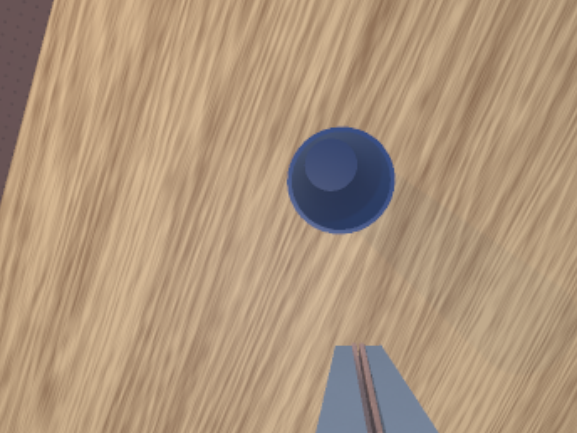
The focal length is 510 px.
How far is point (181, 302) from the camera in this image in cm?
45.7

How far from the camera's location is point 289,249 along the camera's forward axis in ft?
1.461

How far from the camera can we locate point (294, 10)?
0.404 meters

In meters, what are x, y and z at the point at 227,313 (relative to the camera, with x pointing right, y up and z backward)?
(-0.055, -0.087, -0.459)

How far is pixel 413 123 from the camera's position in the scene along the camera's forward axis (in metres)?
0.421

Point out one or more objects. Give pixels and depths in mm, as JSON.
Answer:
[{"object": "cup", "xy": [341, 180], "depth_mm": 428}]

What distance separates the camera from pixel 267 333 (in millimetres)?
463

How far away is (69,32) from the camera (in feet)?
1.342

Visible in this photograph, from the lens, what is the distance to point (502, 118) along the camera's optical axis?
1.376 feet

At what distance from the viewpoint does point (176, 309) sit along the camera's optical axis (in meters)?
0.458
